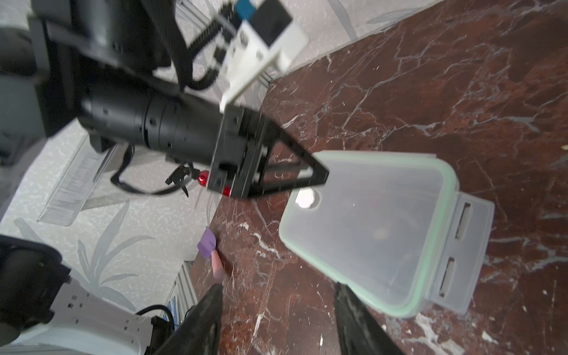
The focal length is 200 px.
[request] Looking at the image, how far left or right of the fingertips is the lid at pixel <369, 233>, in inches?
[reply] It comes to 3.7 in to the right.
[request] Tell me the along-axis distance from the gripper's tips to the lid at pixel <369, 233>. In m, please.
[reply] Roughly 0.101 m ahead of the tips.
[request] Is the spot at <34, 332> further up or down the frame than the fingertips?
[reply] The spot at <34, 332> is further down in the frame.
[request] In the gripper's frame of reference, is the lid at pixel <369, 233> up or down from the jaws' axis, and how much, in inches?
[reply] Move 2.1 in down.
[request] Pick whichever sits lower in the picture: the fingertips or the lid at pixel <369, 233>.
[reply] The fingertips are lower in the picture.
